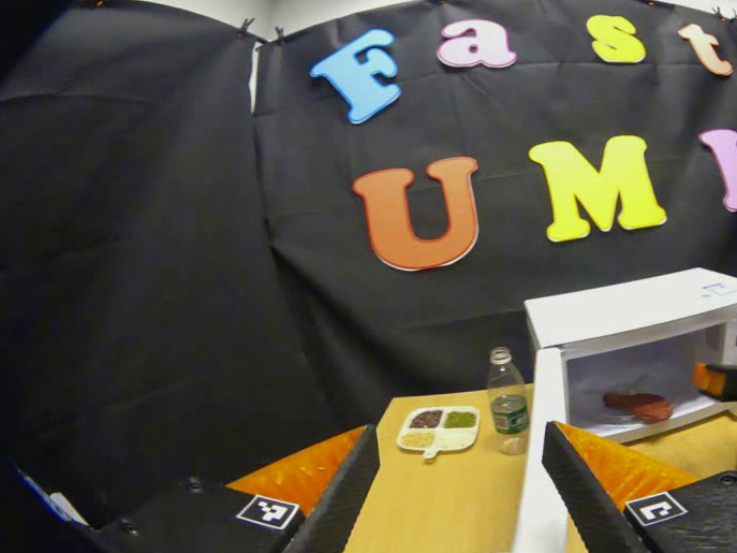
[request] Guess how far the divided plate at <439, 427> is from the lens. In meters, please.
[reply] 0.569
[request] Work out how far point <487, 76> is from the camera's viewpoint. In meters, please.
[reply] 0.715
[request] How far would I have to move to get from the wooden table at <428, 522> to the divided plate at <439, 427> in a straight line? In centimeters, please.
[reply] 23.9
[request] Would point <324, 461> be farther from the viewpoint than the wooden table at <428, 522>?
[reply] No.
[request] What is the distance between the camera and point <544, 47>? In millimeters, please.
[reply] 653
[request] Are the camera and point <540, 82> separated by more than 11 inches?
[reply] Yes.
